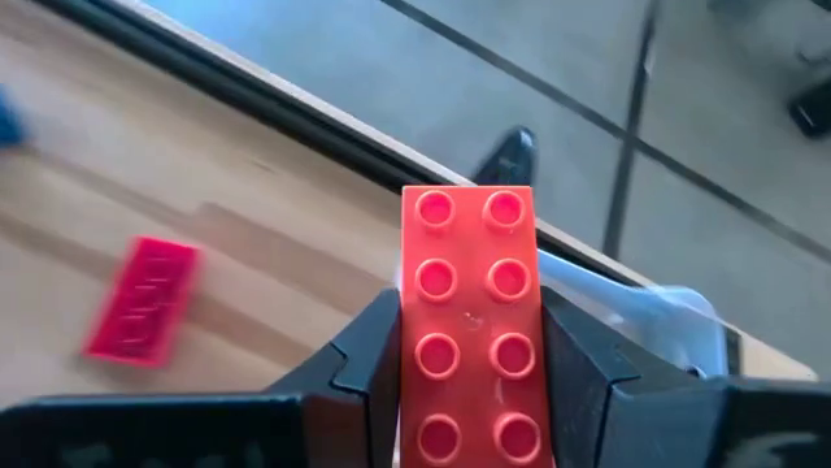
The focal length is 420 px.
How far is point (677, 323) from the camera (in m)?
0.30
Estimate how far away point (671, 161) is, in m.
1.94
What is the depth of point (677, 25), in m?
2.50
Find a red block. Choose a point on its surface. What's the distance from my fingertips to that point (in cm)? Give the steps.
Where the fingertips would meet: pixel (465, 307), depth ~ 10.9 cm
Red block: pixel (131, 339), depth ~ 20.8 cm
Forward = object depth - fingertip depth = 20.8 - 10.9 = 9.9 cm
Right of the fingertips ~ -15.7 cm
Down from the fingertips ~ 3.4 cm
Distance = sqrt(forward**2 + right**2 + down**2) = sqrt(9.9**2 + (-15.7)**2 + 3.4**2) = 18.9 cm
